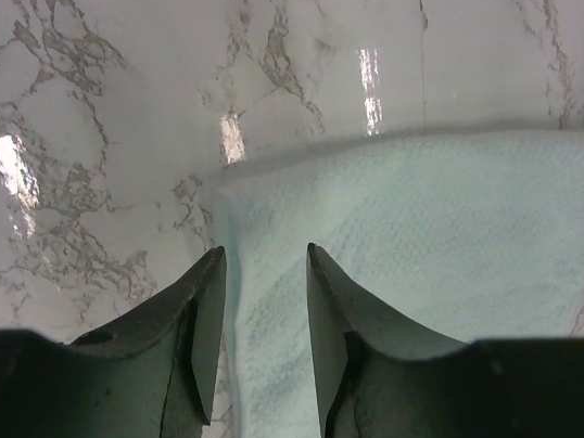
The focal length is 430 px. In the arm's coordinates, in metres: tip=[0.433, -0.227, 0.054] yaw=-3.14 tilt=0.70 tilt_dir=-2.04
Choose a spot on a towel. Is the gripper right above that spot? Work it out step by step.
Towel: at (475, 231)
Spot straight below the gripper: (235, 227)
Gap right in the picture ≈ 0.137 m
Gap up in the picture ≈ -0.019 m
Picture right, in the arm's axes = (cos(yaw), sin(yaw)) = (cos(-3.14), sin(-3.14)) = (-1.000, -0.002)
Picture up, in the arm's axes = (-sin(yaw), cos(yaw)) = (0.002, -1.000)
Move = gap right × picture right + gap up × picture up = 0.137 × (-1.000, -0.002) + (-0.019) × (0.002, -1.000) = (-0.137, 0.019) m
Target = tip + move = (0.433, -0.227) + (-0.137, 0.019) = (0.296, -0.208) m
Length of the move = √((-0.137)² + 0.019²) = 0.138 m
Lined up (within 0.02 m)? 0.138 ≥ 0.02, so no
